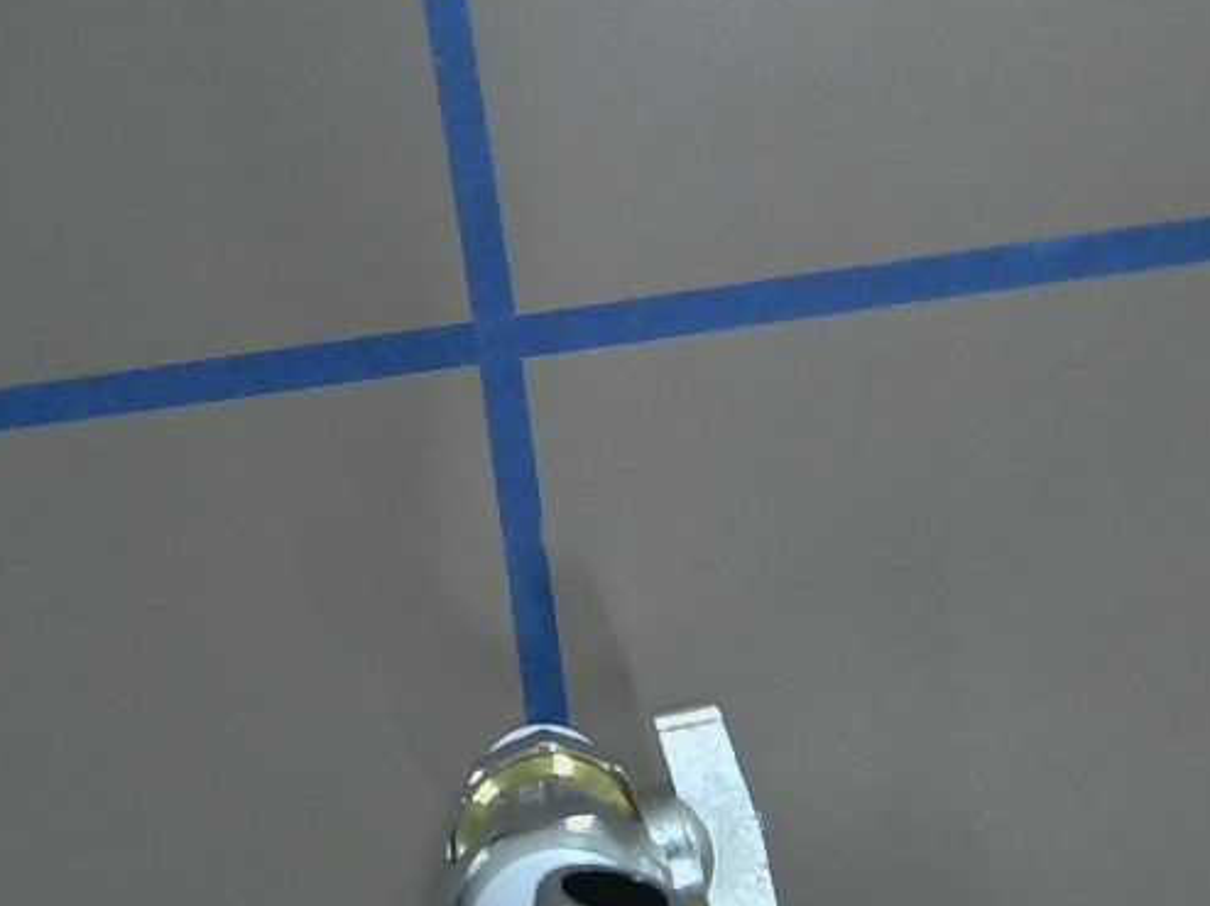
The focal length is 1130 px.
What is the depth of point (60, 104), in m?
0.264
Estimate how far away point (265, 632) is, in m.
0.267
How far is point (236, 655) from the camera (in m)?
0.267
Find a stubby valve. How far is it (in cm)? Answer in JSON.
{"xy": [581, 870], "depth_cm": 15.4}
